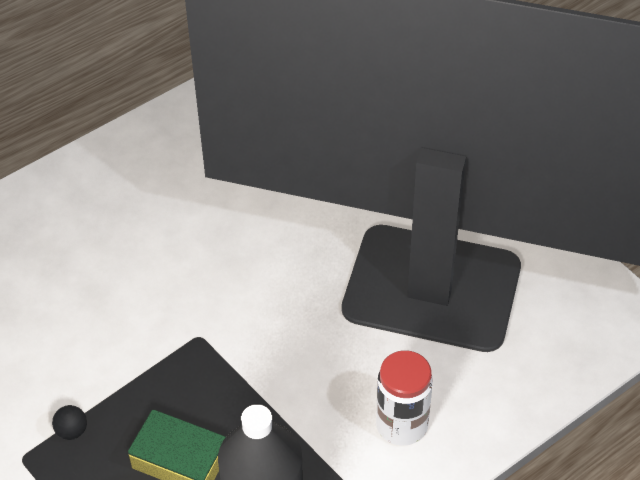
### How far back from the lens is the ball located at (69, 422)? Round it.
169 cm.

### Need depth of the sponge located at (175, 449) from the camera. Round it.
166 cm.

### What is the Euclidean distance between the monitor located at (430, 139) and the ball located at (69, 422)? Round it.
56 cm.

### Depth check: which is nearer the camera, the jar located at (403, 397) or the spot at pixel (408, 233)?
The jar located at (403, 397).

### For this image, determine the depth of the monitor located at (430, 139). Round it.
163 cm.

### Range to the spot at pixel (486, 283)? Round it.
185 cm.

